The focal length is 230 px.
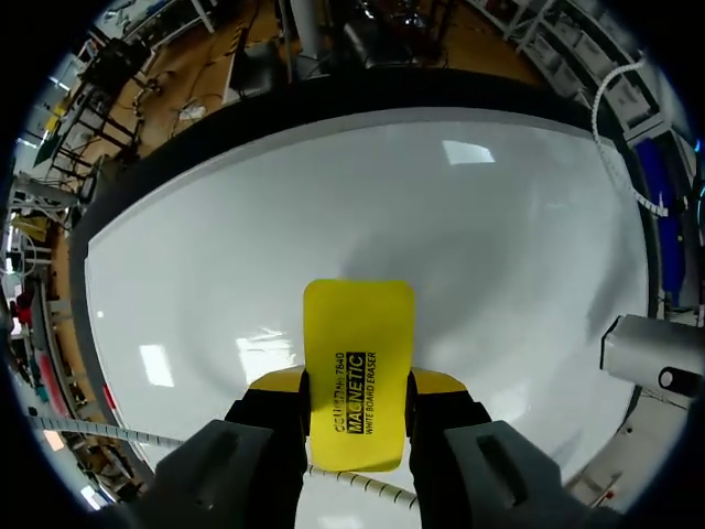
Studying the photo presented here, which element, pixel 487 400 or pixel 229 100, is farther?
pixel 229 100

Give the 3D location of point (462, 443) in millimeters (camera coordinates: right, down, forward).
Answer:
(28, 47, 45)

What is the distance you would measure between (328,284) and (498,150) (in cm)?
18.4

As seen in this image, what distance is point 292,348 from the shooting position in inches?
5.95

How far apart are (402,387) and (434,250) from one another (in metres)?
0.10

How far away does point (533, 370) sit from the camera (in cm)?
14.9

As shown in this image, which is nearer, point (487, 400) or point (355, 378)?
point (355, 378)

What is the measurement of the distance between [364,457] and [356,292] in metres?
0.08

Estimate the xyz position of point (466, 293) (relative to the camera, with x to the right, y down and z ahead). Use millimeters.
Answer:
(77, 17, 152)

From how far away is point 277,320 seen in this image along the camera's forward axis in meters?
0.15

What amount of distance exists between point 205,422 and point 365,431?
6.90 inches

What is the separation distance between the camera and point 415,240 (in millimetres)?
153

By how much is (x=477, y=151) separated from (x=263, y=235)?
18.1 centimetres

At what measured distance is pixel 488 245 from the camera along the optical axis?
6.02 inches

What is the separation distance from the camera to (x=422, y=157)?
155 mm

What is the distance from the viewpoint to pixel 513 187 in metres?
0.15

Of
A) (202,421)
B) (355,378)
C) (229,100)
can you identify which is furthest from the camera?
(229,100)

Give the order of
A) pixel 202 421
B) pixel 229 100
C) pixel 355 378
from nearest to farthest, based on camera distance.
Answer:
pixel 355 378, pixel 202 421, pixel 229 100

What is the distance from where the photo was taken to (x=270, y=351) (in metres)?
0.15

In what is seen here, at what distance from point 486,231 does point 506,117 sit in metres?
0.13

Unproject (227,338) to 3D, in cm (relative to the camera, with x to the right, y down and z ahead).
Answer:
(-10.0, 5.3, 15.1)

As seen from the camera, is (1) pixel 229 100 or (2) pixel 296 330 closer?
(2) pixel 296 330

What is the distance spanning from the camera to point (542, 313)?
0.15m
